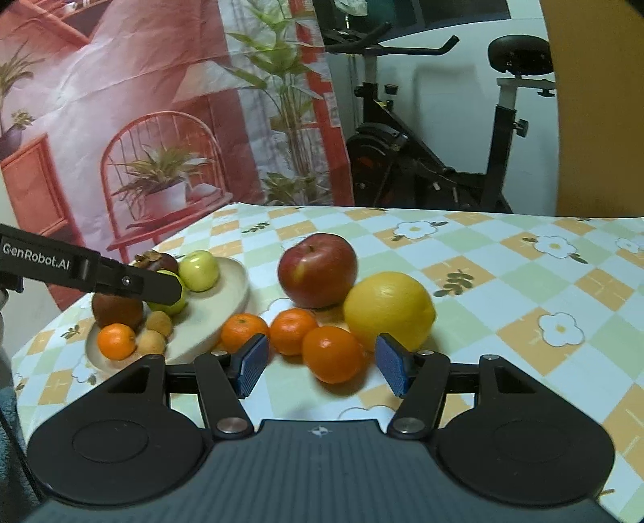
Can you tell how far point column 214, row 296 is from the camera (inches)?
12.2 in
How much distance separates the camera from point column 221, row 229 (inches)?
20.9 in
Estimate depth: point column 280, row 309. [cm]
27.8 cm
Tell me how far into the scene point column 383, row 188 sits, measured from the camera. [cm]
121.9 cm
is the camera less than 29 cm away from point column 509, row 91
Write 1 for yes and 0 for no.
0
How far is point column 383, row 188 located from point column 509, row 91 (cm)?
67.9 cm
